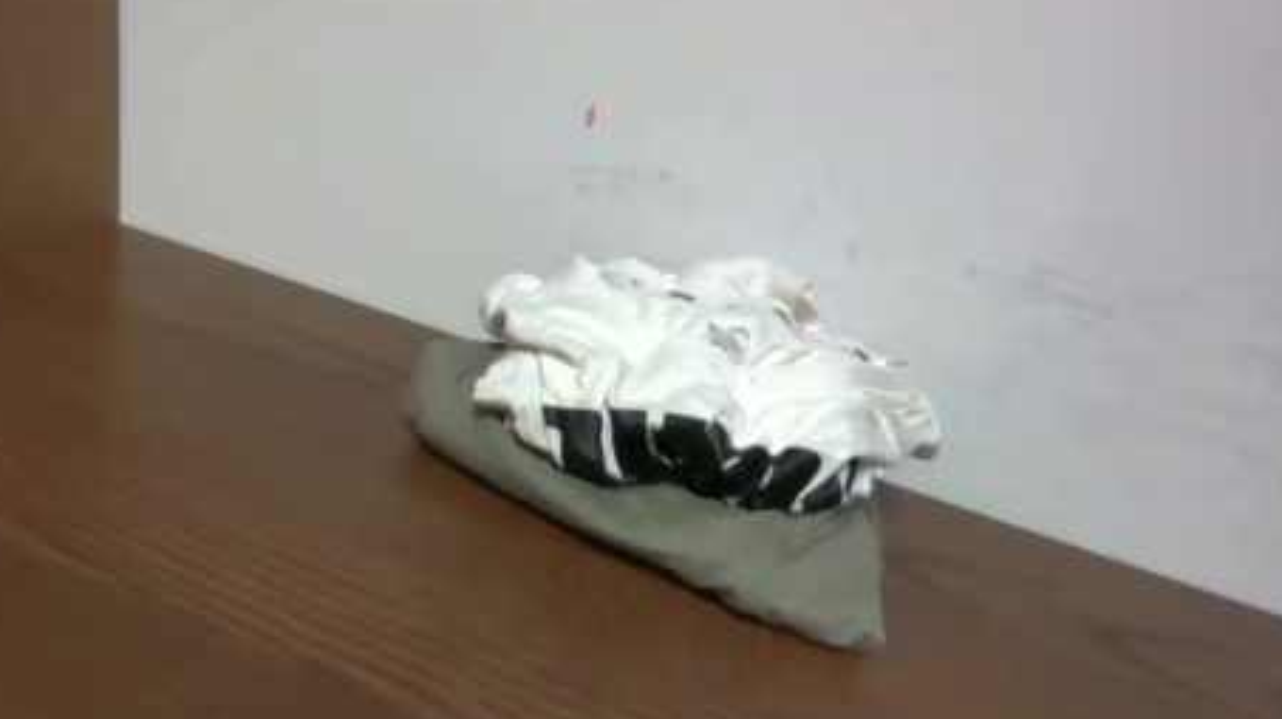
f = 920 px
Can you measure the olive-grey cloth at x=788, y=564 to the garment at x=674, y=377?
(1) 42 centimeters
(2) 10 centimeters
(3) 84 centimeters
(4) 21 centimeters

(2) 10 centimeters

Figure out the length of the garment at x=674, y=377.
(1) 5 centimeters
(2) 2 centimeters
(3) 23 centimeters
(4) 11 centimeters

(3) 23 centimeters

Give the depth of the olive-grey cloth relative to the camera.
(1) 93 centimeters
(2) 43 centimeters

(2) 43 centimeters

